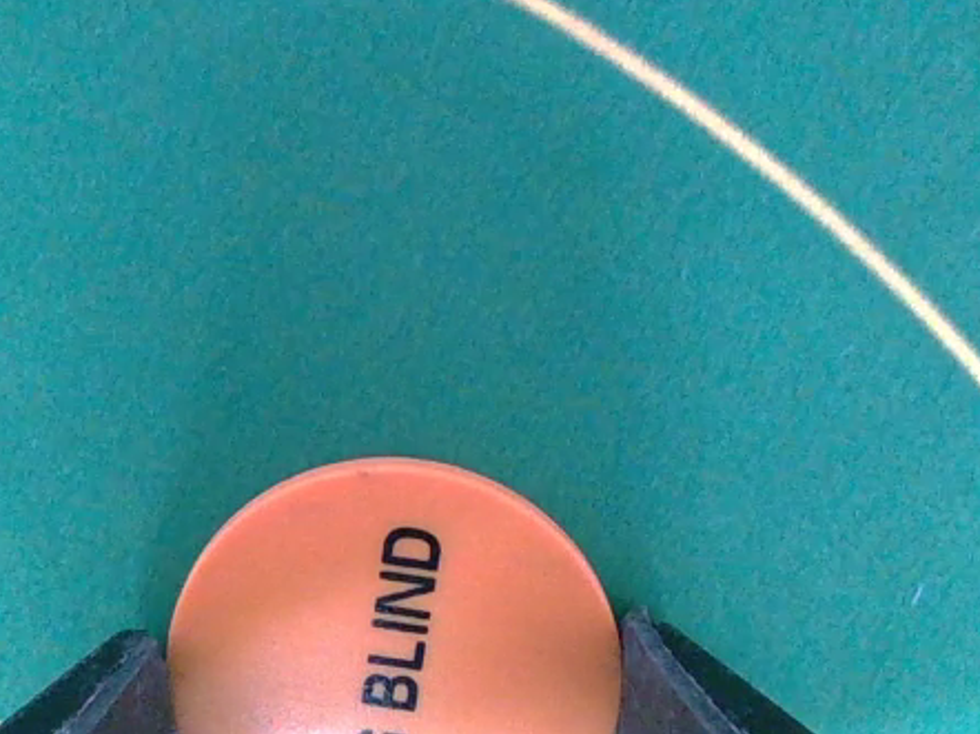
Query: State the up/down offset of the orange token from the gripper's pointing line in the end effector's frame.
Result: Up by 0.8 cm
